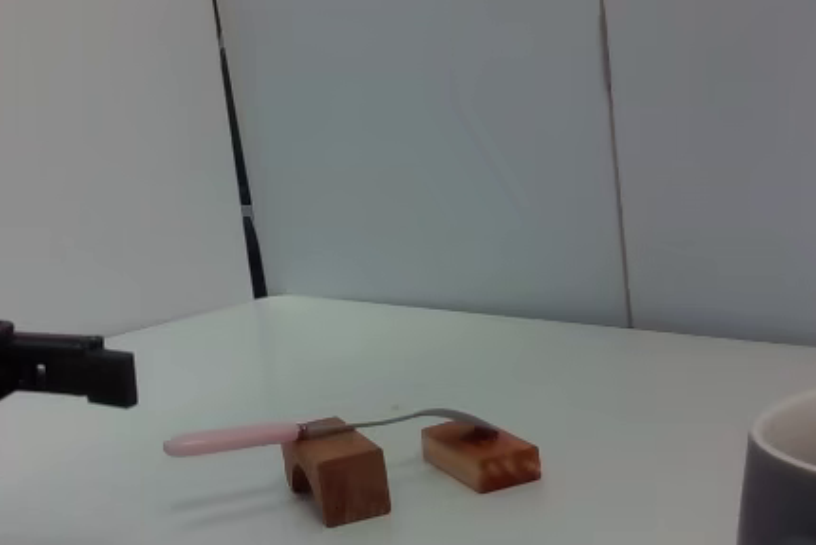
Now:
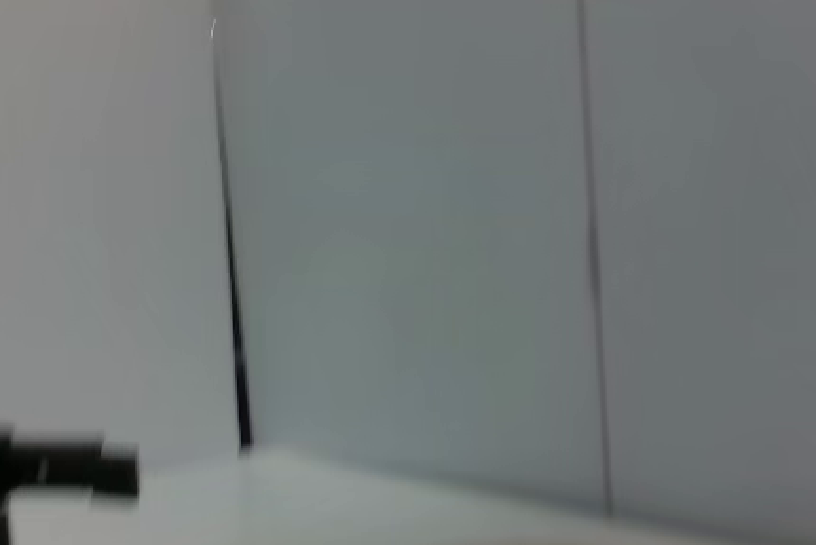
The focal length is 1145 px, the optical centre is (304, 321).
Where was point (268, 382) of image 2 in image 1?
[277, 230]
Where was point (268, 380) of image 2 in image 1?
[277, 228]
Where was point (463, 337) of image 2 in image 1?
[474, 165]
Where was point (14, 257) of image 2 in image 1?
[8, 116]
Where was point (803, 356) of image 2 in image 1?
out of view
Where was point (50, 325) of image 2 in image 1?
[52, 185]
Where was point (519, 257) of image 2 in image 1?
[527, 75]
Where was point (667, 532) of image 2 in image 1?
[689, 343]
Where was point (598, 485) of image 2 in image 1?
[618, 303]
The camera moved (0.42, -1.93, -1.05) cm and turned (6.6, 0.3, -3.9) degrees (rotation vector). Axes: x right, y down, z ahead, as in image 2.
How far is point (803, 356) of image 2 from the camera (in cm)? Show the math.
Same point in image 1: out of view, so can't triangulate
Depth ≈ 64.5 cm
